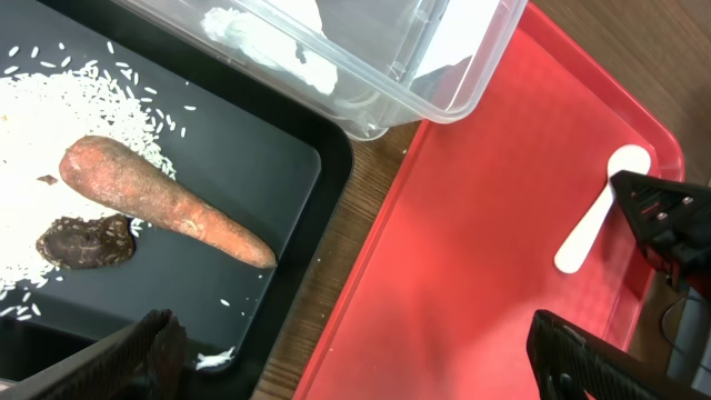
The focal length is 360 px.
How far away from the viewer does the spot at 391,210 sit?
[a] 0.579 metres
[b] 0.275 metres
b
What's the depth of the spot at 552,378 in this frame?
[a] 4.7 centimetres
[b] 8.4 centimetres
b
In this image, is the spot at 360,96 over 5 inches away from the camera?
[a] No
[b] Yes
b
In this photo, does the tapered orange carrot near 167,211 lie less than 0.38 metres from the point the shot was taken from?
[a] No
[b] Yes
b
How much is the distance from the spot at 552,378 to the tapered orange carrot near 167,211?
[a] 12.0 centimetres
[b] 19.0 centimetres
b
